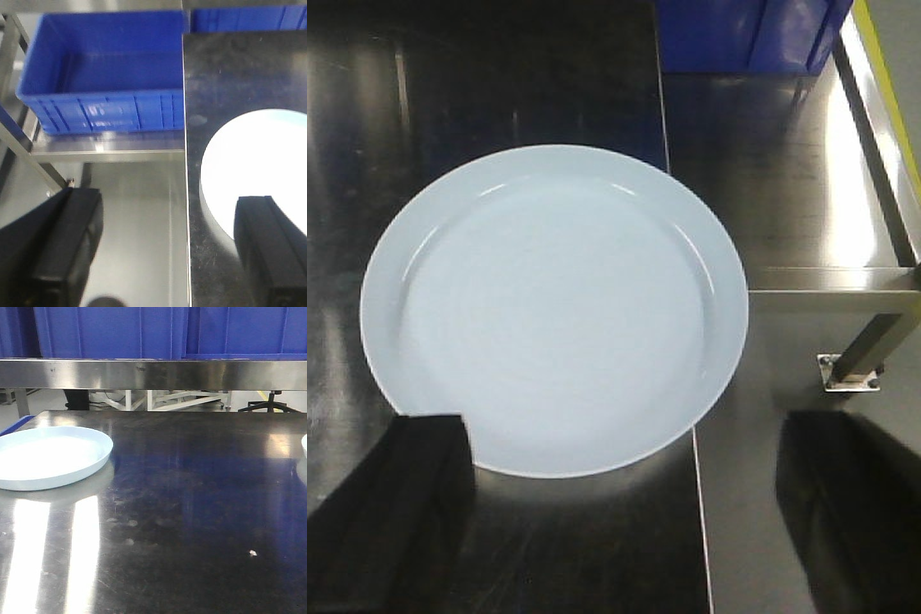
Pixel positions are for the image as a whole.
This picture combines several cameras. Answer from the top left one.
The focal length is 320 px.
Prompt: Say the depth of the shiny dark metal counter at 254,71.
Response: About 0.423 m

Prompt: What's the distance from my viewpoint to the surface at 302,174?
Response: About 0.351 m

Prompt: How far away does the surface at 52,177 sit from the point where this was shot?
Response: About 1.117 m

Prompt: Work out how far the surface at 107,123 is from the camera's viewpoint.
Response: About 0.903 m

